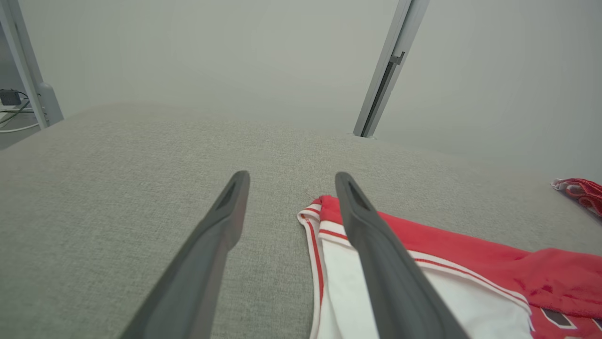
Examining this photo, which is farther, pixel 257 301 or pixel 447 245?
pixel 447 245

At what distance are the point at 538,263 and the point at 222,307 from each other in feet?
0.95

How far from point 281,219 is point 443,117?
72.7 centimetres

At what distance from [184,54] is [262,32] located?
0.23 metres

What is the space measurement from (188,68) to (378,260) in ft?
2.43

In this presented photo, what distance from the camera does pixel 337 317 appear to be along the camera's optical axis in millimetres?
158

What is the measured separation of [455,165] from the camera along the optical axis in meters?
0.40

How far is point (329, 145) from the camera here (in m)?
0.38

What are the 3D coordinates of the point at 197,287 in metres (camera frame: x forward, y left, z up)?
(0.058, 0.027, -0.033)

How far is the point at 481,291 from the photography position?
0.19 metres

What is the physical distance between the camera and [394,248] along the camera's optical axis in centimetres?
6.6

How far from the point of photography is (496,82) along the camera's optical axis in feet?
2.21

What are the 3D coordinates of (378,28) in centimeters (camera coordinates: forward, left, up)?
(60.6, -20.3, 34.6)

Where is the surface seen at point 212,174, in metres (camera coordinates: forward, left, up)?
(0.264, 0.102, -0.018)

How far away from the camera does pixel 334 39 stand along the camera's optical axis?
62.0 centimetres

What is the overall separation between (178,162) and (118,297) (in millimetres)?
156

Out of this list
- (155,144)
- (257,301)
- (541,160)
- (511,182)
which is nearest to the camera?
(257,301)

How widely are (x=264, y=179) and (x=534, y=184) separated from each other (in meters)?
0.48

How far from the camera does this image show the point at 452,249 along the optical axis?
0.22 m

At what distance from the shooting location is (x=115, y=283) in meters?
0.15

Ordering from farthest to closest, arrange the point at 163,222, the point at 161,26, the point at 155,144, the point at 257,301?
the point at 161,26 > the point at 155,144 > the point at 163,222 > the point at 257,301

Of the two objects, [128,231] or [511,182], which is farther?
[511,182]

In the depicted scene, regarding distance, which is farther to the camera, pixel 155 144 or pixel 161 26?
pixel 161 26
